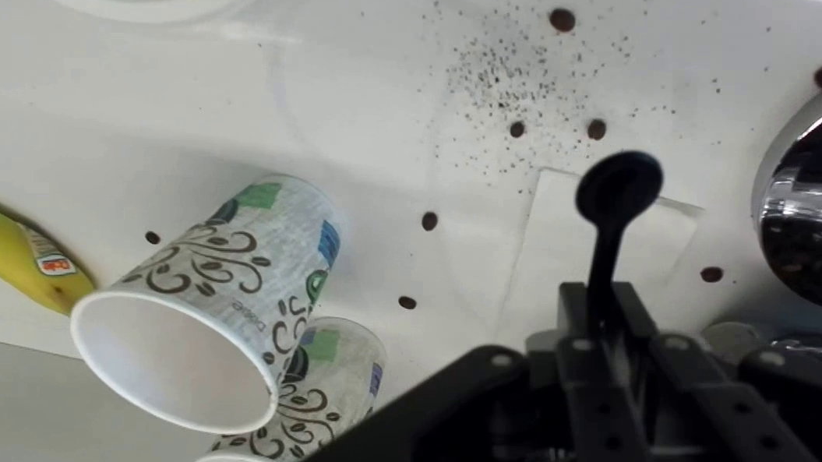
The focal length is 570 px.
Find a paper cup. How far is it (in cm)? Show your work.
Position in the image: (189, 332)
Edge pixels: (178, 238), (278, 385)
Size in pixels = sqrt((278 - 178)**2 + (385 - 238)**2) = 178 px
Physical size ~ 7.9 cm
Distance = focal length * physical size / size in pixels = 570 * 7.9 / 178 = 25.3 cm
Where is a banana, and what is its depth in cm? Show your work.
Position in the image: (26, 260)
Edge pixels: (15, 287), (46, 237)
Size in pixels = sqrt((46 - 15)**2 + (287 - 237)**2) = 59 px
Physical size ~ 3.5 cm
Distance = focal length * physical size / size in pixels = 570 * 3.5 / 59 = 33.8 cm
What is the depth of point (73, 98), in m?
0.301
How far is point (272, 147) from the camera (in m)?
0.298
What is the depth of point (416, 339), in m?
0.371
